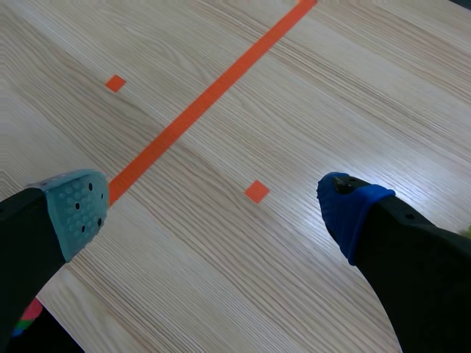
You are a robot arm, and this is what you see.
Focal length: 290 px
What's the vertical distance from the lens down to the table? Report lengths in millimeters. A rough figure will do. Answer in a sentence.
It's 288 mm up.

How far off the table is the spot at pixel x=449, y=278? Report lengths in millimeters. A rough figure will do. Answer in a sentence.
It's 222 mm up.

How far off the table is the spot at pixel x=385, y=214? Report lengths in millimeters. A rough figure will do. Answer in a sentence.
It's 207 mm up.

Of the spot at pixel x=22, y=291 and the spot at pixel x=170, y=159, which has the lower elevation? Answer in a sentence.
It's the spot at pixel x=170, y=159.

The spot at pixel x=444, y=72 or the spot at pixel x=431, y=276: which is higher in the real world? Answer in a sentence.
It's the spot at pixel x=431, y=276.

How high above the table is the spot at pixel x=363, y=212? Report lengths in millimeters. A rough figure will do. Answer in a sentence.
Its height is 199 mm.

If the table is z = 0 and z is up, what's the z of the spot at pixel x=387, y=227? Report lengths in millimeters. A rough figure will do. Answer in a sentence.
It's 206 mm up.

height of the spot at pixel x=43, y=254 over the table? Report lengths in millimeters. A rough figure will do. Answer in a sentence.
It's 200 mm up.

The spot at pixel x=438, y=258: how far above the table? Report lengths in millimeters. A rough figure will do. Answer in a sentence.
Its height is 221 mm.

